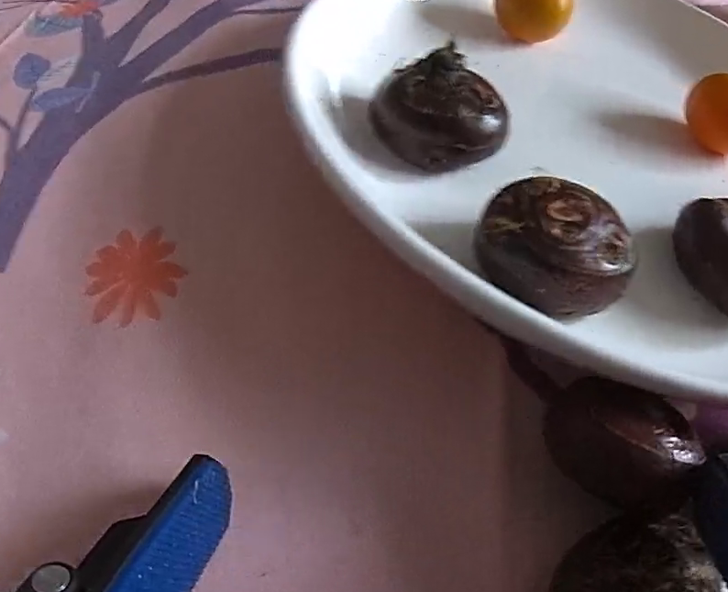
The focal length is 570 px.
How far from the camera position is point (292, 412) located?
13.5 centimetres

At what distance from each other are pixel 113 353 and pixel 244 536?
0.06m

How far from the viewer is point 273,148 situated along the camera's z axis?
0.612ft

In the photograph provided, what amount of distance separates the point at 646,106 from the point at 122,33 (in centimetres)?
24.7

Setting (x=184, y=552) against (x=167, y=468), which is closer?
(x=184, y=552)

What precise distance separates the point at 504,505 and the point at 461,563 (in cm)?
1.8

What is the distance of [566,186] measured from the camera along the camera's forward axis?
140mm

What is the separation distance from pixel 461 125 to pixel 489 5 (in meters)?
0.12

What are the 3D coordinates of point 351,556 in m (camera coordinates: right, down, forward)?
(-0.004, 0.057, 0.115)

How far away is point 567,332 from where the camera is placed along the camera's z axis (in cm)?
10.6

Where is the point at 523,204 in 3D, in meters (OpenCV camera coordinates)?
(0.040, -0.023, 0.137)

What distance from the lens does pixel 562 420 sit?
117 mm

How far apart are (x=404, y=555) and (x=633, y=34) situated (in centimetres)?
26.8

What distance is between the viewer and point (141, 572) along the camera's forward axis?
7.9cm

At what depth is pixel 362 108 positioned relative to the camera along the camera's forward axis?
0.19 meters

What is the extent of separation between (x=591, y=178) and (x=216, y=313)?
0.13 m

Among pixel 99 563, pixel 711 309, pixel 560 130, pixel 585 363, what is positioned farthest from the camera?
pixel 560 130

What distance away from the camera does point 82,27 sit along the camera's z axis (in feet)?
0.79

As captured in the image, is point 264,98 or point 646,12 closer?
point 264,98

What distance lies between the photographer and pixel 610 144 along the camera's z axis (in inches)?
7.72

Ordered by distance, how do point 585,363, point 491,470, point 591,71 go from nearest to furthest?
point 585,363 < point 491,470 < point 591,71

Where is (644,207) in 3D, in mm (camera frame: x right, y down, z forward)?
(95, -31, 175)

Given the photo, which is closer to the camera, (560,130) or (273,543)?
(273,543)
